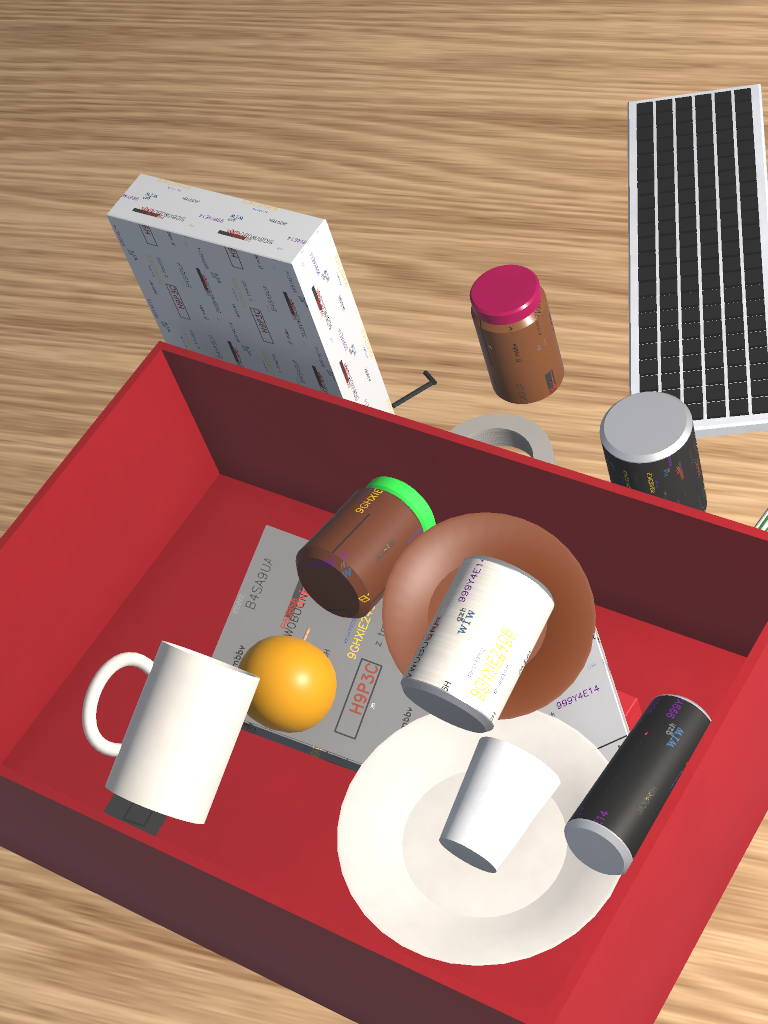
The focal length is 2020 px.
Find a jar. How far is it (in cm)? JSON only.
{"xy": [516, 334], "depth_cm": 171.8}
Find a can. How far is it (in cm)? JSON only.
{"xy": [635, 785], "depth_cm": 138.4}
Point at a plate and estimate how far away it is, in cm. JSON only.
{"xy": [447, 887], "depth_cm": 143.5}
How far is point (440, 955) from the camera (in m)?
1.384
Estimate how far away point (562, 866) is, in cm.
143.5
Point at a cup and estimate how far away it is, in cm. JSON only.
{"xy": [496, 803], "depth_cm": 140.9}
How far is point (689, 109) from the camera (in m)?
1.959
